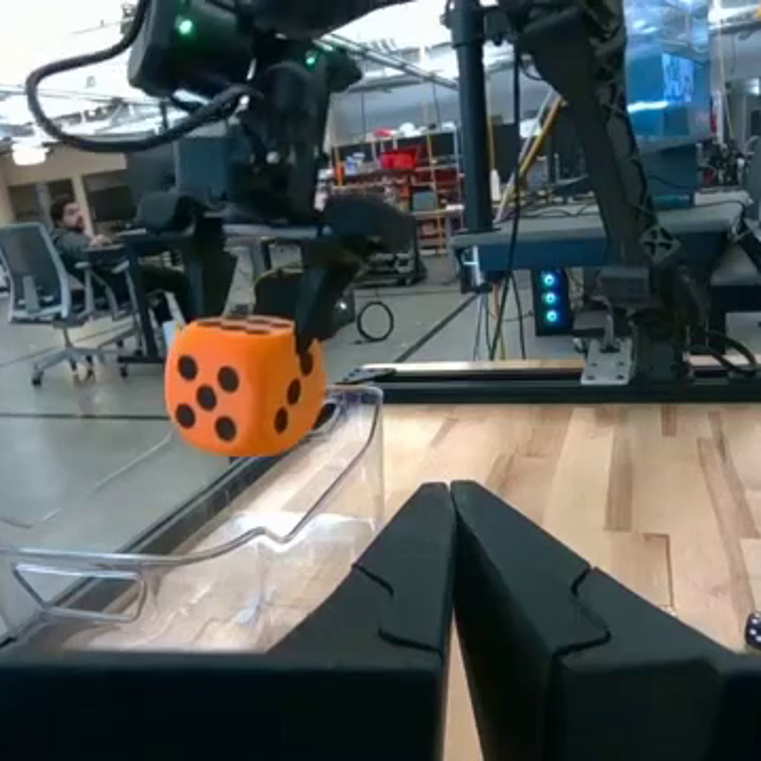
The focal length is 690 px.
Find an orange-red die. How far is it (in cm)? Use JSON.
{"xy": [244, 387], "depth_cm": 42.2}
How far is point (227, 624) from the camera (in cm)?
42.8
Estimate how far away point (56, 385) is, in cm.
468.0
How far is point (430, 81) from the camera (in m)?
4.83
